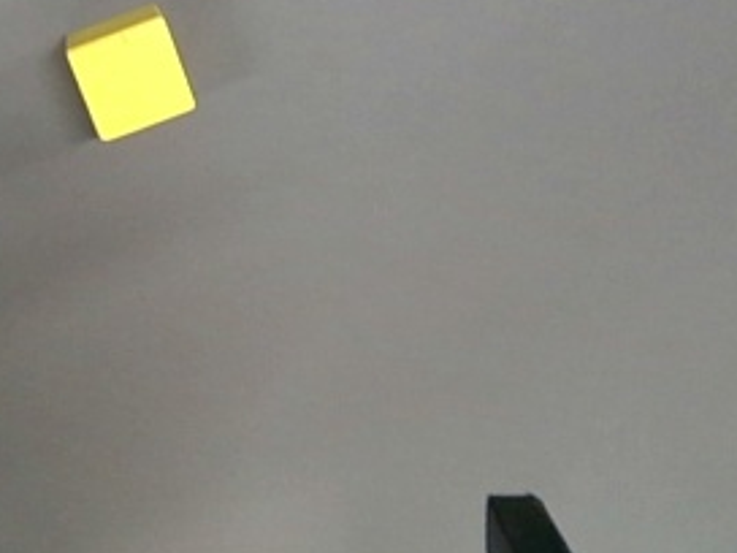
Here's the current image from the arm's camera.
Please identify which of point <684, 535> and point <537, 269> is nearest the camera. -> point <537, 269>
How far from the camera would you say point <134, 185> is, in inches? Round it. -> 22
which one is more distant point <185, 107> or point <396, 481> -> point <396, 481>
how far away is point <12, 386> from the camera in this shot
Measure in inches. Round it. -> 23
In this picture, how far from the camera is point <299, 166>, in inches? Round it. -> 23
